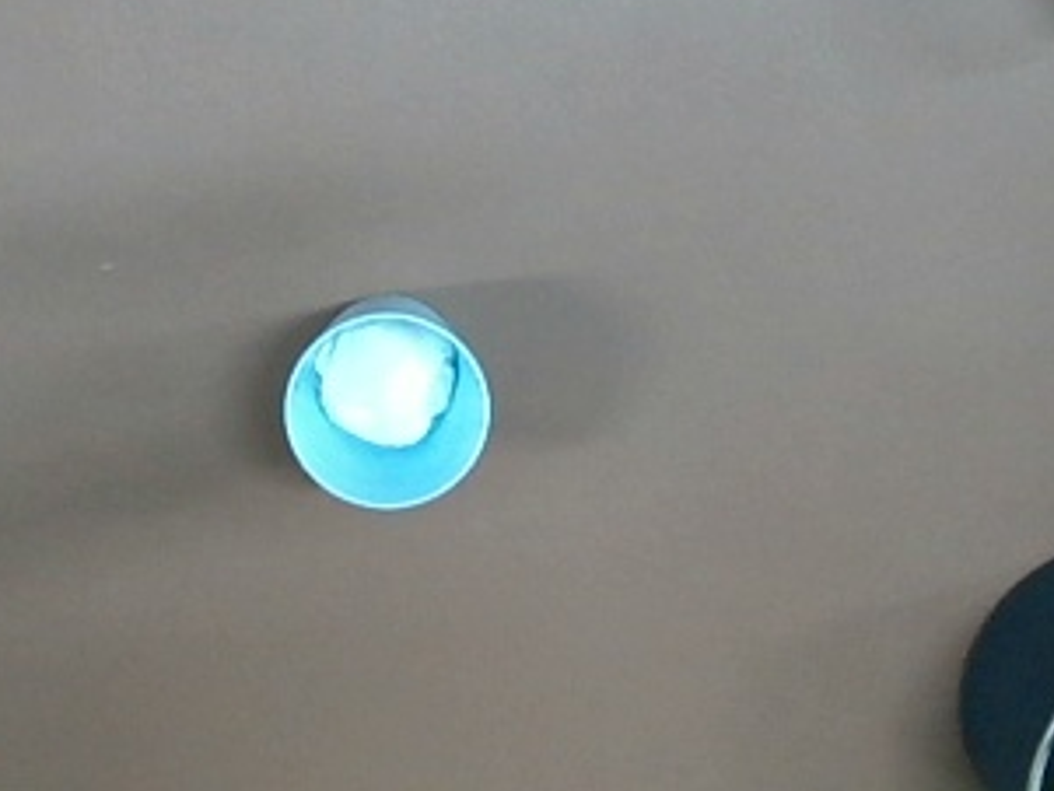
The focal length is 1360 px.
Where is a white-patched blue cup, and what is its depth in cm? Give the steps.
Position in the image: (390, 411)
Edges: (316, 337), (460, 481)
Apparent size = √((460 - 316)² + (481 - 337)²) = 204 px
Actual size ≈ 8.4 cm
Depth = focal length × actual size / apparent size = 1360 × 8.4 / 204 = 56.0 cm
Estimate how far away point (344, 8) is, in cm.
54.8
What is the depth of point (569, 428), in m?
0.597
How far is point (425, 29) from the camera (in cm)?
55.2
